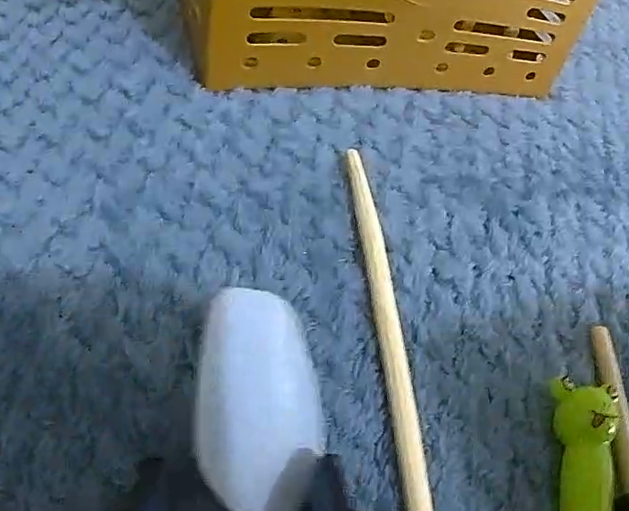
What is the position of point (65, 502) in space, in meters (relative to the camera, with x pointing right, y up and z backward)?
(-0.055, -0.054, -0.108)

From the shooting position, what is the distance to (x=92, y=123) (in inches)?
6.81

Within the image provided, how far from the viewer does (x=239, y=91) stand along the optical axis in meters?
0.194

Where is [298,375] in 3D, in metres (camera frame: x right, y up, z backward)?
(-0.003, -0.026, -0.123)

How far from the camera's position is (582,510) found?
0.123 m

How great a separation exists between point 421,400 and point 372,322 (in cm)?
2.4

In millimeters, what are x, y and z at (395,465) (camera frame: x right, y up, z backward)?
(20, -49, -128)

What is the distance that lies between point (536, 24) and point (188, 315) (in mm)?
171

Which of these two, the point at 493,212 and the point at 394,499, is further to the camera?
the point at 493,212

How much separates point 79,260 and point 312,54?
106mm

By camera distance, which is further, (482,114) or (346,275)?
(482,114)

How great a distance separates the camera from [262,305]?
5.13 inches

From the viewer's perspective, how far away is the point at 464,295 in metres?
0.161

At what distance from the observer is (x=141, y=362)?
13.0 centimetres

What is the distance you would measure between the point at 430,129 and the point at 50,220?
0.134 metres

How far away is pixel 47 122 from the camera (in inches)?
6.70

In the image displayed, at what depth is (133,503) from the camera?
9.2 cm

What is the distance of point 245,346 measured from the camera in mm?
121

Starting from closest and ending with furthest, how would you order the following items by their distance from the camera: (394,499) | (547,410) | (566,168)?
(394,499), (547,410), (566,168)

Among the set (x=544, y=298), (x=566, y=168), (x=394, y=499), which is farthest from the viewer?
(x=566, y=168)

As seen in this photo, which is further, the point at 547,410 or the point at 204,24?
the point at 204,24

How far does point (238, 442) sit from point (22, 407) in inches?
2.12

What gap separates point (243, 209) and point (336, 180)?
0.106ft
